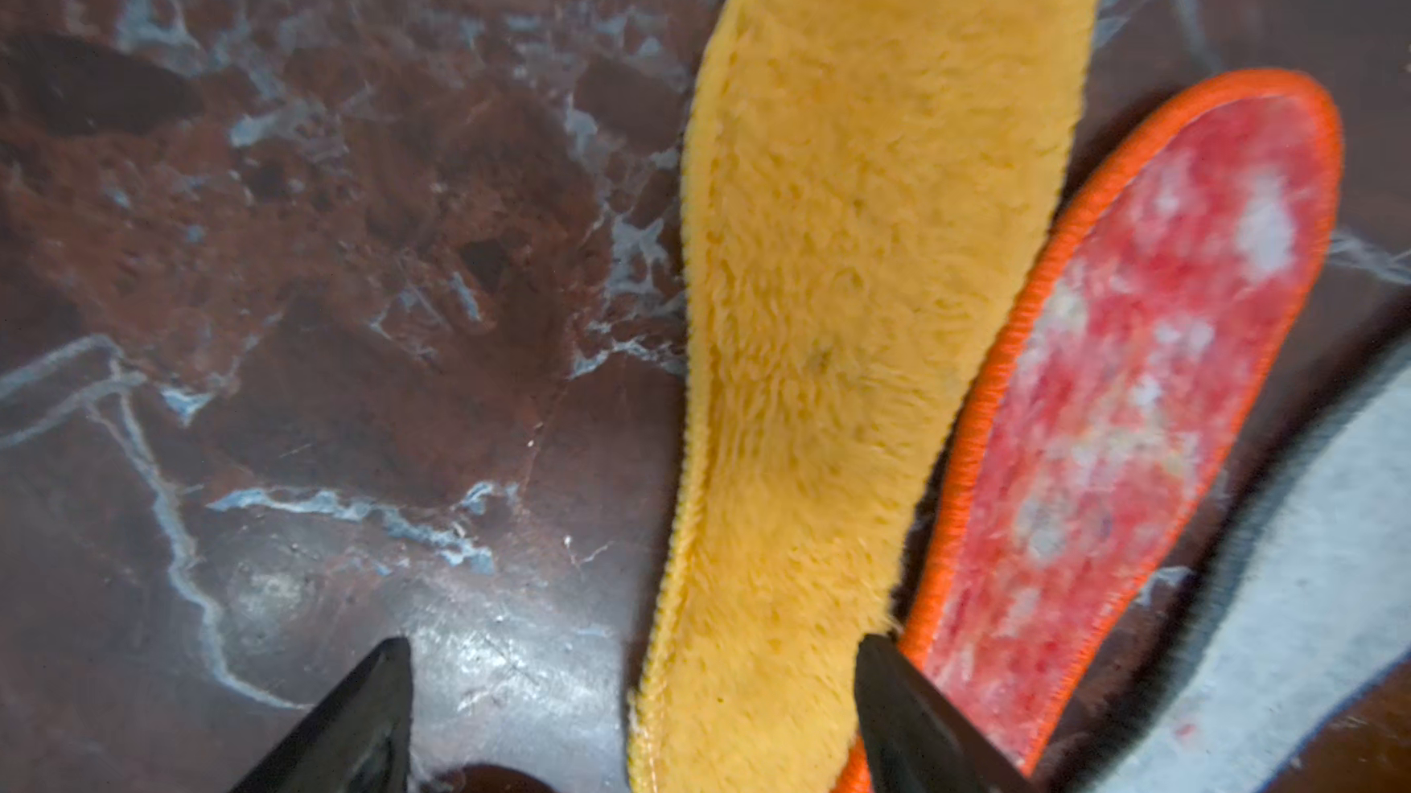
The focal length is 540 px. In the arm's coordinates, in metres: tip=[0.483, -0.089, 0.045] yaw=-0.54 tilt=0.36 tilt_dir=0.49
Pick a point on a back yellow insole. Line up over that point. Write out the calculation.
Back yellow insole: pixel (853, 298)
Where the gripper would land: (613, 577)
Gap right in the picture ≈ 0.048 m
Gap up in the picture ≈ 0.059 m
Picture right, in the arm's axes = (cos(yaw), sin(yaw)) = (cos(-0.54), sin(-0.54)) = (0.858, -0.514)
Picture up, in the arm's axes = (-sin(yaw), cos(yaw)) = (0.514, 0.858)
Move = gap right × picture right + gap up × picture up = 0.048 × (0.858, -0.514) + 0.059 × (0.514, 0.858) = (0.072, 0.026) m
Goal = tip + move = (0.483, -0.089) + (0.072, 0.026) = (0.555, -0.063) m
Distance to move = √(0.072² + 0.026²) = 0.077 m
Lined up to begin with (within 0.02 m)? 0.077 ≥ 0.02, so no
